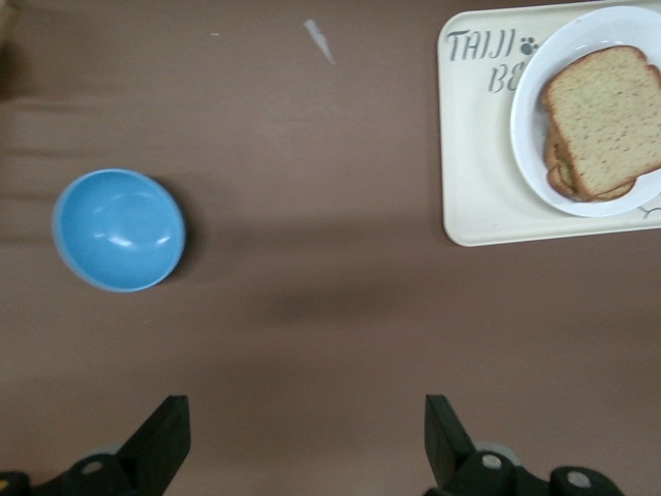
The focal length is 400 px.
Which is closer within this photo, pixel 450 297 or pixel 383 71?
pixel 383 71

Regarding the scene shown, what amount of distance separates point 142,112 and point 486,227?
433mm

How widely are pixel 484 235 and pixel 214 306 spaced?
352 millimetres

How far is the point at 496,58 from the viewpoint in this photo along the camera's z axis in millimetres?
459

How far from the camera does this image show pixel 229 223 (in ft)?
1.591

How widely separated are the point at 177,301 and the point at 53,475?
313 millimetres

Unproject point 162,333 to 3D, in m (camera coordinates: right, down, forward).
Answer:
(-0.219, 0.103, 0.511)

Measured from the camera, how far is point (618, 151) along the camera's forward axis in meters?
0.422

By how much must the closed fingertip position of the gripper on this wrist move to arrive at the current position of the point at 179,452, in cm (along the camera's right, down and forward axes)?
(-4.5, 0.9, -2.3)

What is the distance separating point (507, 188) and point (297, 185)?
0.257 m

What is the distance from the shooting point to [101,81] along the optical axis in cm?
44.7

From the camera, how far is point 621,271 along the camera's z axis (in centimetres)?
51.4

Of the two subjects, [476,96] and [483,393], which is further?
[483,393]

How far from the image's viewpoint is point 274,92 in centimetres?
45.6

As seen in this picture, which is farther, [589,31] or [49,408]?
[49,408]

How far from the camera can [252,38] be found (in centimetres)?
44.4

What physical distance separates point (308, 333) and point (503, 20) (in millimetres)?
437

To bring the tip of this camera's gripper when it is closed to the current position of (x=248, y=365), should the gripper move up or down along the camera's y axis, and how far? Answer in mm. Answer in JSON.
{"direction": "down", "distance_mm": 85}

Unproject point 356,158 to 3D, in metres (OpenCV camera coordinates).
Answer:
(0.027, -0.112, 0.475)

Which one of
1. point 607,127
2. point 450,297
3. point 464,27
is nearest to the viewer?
point 607,127

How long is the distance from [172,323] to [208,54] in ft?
1.070

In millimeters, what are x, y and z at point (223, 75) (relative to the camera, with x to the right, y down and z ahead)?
(-125, -200, 450)

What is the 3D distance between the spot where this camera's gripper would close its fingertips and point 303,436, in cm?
43.0

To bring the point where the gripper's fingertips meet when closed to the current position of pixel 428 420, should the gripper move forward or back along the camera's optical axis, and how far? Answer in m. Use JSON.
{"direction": "back", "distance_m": 0.020}

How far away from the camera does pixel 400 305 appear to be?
0.515 m

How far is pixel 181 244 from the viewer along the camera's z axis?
449 mm

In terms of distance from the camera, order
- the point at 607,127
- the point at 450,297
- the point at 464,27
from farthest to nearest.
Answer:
the point at 450,297, the point at 464,27, the point at 607,127
